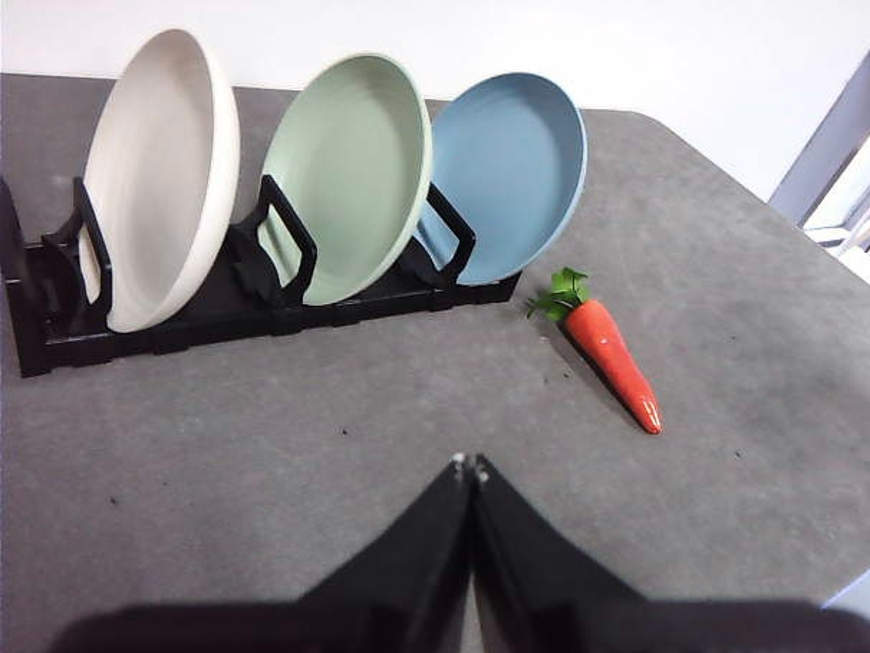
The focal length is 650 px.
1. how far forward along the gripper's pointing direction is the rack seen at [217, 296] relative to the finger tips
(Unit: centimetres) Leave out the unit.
38.5
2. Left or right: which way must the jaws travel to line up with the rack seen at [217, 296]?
left
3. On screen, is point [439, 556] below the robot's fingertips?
yes
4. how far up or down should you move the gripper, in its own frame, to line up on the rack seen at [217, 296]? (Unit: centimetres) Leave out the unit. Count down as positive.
7.3
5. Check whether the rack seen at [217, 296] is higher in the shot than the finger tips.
yes
